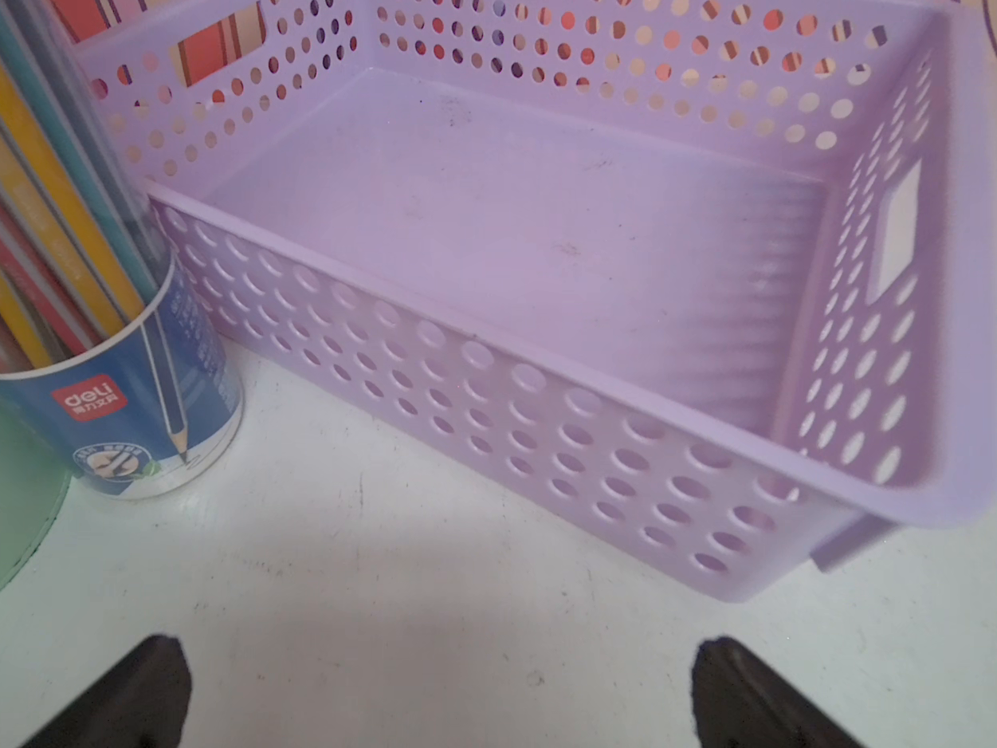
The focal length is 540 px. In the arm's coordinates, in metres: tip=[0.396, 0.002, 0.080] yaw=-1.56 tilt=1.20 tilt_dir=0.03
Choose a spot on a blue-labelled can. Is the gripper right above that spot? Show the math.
Blue-labelled can: at (134, 407)
Where the gripper would land: (449, 742)
Offset right in the picture ≈ -0.093 m
Offset up in the picture ≈ 0.073 m
Picture right, in the arm's axes = (cos(yaw), sin(yaw)) = (cos(-1.56), sin(-1.56)) = (0.011, -1.000)
Picture up, in the arm's axes = (-sin(yaw), cos(yaw)) = (1.000, 0.011)
Move = offset right × picture right + offset up × picture up = -0.093 × (0.011, -1.000) + 0.073 × (1.000, 0.011) = (0.072, 0.094) m
New position = tip + move = (0.396, 0.002) + (0.072, 0.094) = (0.468, 0.096) m
Length of the move = √(0.072² + 0.094²) = 0.118 m
Lined up (within 0.02 m)? 0.118 ≥ 0.02, so no
